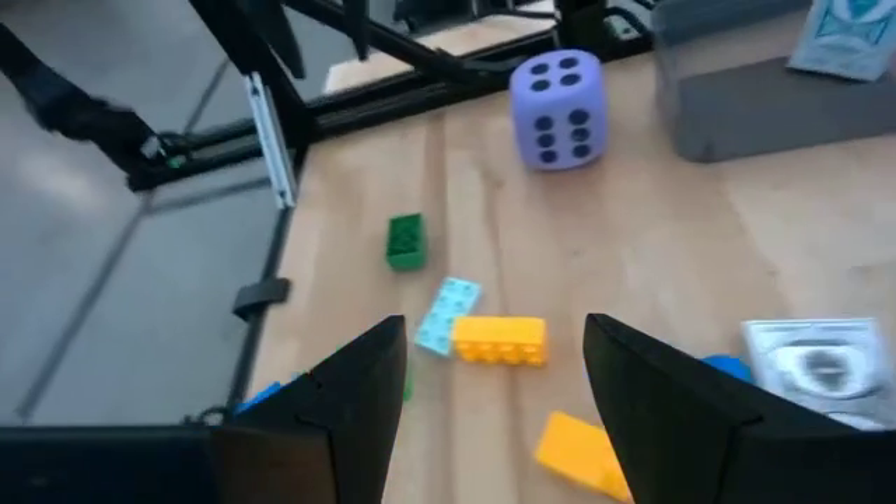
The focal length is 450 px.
Query: Find: distance between gripper tips and the green brick located at <406, 244>. (Unit: cm) Number only.
Result: 30
Query: The grey rectangular plastic bin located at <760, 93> — how much sideways and how much up or down to line up in cm? Number only. Positive means right and down.
Result: [27, -5]
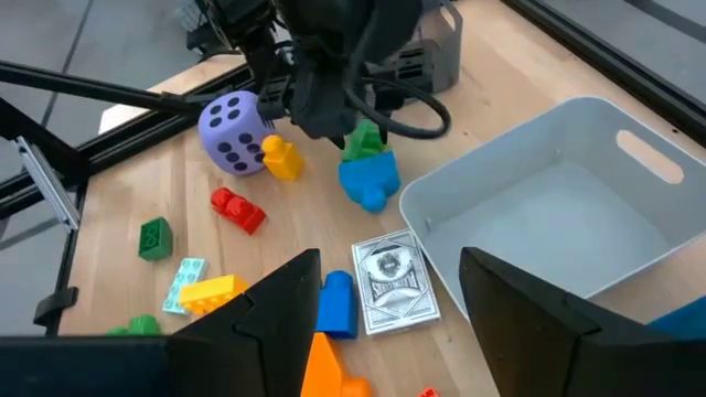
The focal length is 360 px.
Query: Find: distance between gripper tips and the small green plastic brick located at <156, 231>. (Unit: cm) Number only.
Result: 42
Query: The yellow brick located at <204, 296> — how much sideways and how much up or down to line up in cm? Number only. Use signs: + is right and down.
Result: [-16, 16]
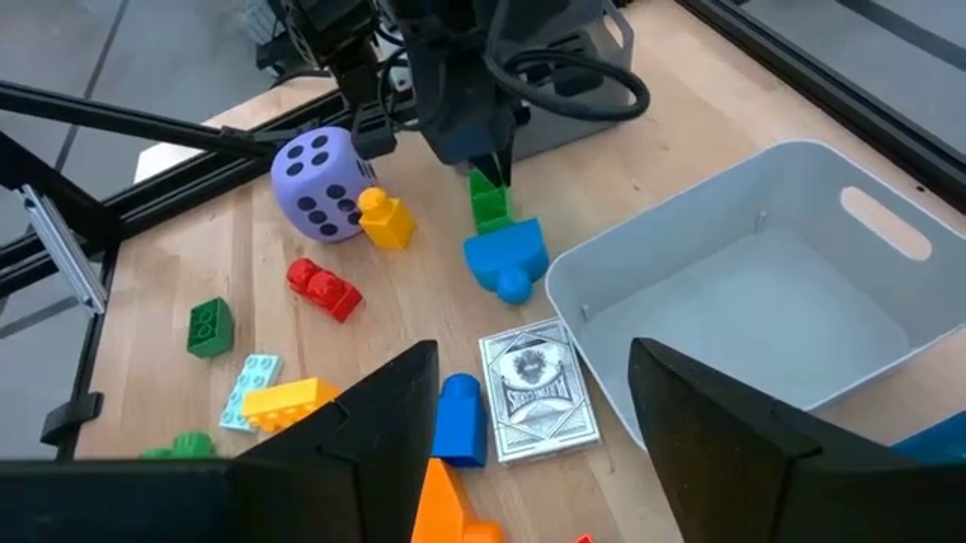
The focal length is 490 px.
Query: Find: distance between gripper tips and the blue plastic brick located at <461, 415>. (Unit: cm) Number only.
Result: 22
